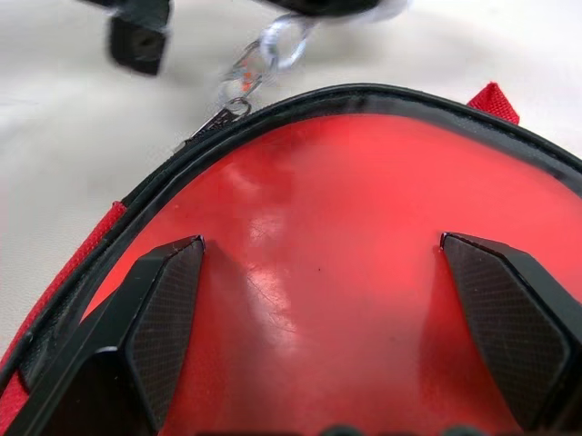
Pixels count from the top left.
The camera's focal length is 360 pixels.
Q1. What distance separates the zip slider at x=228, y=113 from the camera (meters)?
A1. roughly 0.147 m

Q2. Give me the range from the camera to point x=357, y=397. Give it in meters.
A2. roughly 0.084 m

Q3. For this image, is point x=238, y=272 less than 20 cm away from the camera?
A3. yes

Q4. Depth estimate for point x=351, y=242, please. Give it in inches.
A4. roughly 4.2 in

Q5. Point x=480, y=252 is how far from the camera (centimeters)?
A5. roughly 8.3 cm

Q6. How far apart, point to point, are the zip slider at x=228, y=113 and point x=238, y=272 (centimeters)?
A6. roughly 7.5 cm

